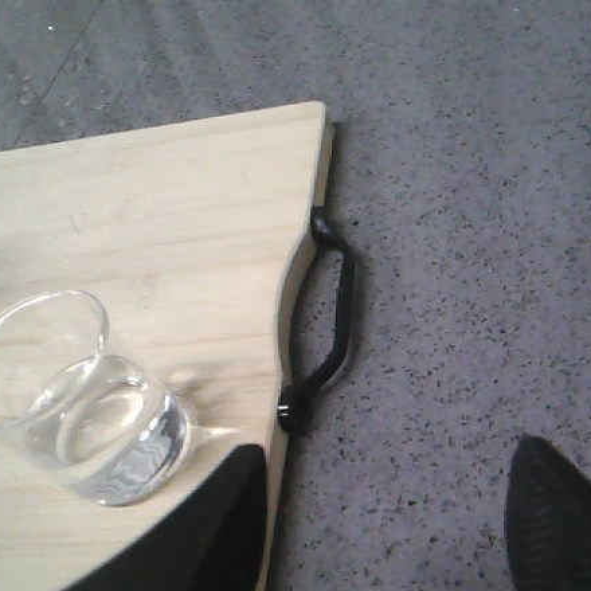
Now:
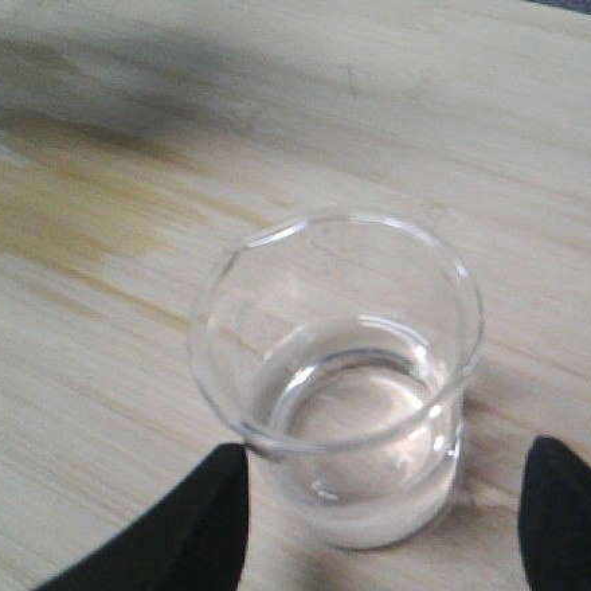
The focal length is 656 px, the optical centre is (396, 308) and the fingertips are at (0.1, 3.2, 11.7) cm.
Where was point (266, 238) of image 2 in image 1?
out of view
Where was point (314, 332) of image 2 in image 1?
[51, 390]
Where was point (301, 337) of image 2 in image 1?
[44, 397]
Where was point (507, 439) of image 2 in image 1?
[222, 392]
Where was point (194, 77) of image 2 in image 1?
out of view
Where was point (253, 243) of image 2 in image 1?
out of view
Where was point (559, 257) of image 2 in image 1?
[235, 273]
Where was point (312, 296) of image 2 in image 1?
[36, 368]
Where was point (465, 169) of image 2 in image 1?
[165, 246]
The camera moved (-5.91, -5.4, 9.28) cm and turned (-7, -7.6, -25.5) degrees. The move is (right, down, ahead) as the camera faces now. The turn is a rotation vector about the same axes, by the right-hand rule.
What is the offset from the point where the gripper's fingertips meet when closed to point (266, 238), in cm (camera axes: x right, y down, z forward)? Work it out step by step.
In image 1: out of view, so can't triangulate
Depth ≈ 12.5 cm
Right of the camera = (x − centre x) × depth / focal length = (266 − 396) × 12.5 / 656 = -2.5 cm
Down from the camera = (y − centre y) × depth / focal length = (238 − 308) × 12.5 / 656 = -1.3 cm
Offset = (right, down, depth) − fingertips = (-2.5, -1.3, 12.5) − (0.1, 3.2, 11.7) = (-2.6, -4.5, 0.8) cm
Would the fingertips close on that exact spot? no
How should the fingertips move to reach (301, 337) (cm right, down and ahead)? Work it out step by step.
In image 1: (44, 397)
Lens distortion: small
Without the rotation = (44, 397) rotated by (7, 7.6, 25.5) degrees = (159, 183)
Parallax in y = 183 − 337 = -154 px
Pixels from centre = 183 − 308 = -125 px
Depth = (focal length × move down − pixels from centre × move ahead) / parallax = (656 × (-5.4) − (-125) × 9.28) / (-154) = (-3542.4 − (-1160)) / (-154) = -2382.4 / (-154) = 15.5 cm
Right of the camera = (x − centre x) × depth / focal length = (301 − 396) × 15.5 / 656 = -2.2 cm
Down from the camera = (y − centre y) × depth / focal length = (337 − 308) × 15.5 / 656 = 0.7 cm
Offset = (right, down, depth) − fingertips = (-2.2, 0.7, 15.5) − (0.1, 3.2, 11.7) = (-2.3, -2.5, 3.8) cm
Would the fingertips close on that exact spot? no
